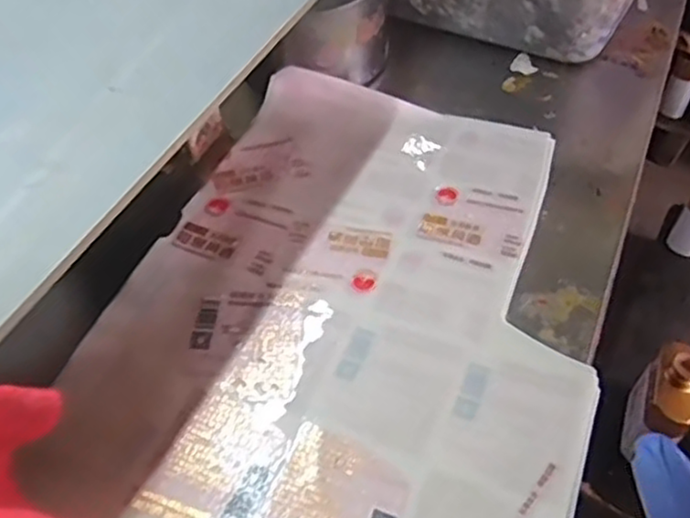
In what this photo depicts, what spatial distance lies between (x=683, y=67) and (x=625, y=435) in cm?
74.3

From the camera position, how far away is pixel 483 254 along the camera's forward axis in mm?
478

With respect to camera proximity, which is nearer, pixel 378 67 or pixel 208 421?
pixel 208 421

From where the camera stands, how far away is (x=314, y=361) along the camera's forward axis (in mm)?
433

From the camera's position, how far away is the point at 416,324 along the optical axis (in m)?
0.446

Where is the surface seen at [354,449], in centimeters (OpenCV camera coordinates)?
(0.5, 10.6, 39.6)

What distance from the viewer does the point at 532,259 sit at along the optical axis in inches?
18.46

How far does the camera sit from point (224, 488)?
1.275 feet

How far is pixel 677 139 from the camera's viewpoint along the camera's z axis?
1.347m

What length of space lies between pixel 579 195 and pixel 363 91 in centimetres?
19.6

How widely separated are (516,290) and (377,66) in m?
0.257

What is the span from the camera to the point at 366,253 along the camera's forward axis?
490 mm

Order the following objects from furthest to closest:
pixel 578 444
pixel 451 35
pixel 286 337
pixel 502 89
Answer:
pixel 451 35
pixel 502 89
pixel 286 337
pixel 578 444

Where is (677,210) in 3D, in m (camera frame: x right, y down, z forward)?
(0.564, -0.082, 1.167)

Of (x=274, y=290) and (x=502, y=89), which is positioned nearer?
(x=274, y=290)

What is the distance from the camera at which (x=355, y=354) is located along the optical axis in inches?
17.13

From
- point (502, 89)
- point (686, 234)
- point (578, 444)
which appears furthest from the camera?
point (686, 234)

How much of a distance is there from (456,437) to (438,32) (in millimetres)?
419

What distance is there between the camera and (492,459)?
15.18 inches

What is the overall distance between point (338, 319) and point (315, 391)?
0.171 ft

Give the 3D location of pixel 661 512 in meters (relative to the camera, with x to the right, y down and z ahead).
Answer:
(0.096, 0.077, 0.212)

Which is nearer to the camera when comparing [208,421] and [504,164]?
[208,421]

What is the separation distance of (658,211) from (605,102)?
0.767 m
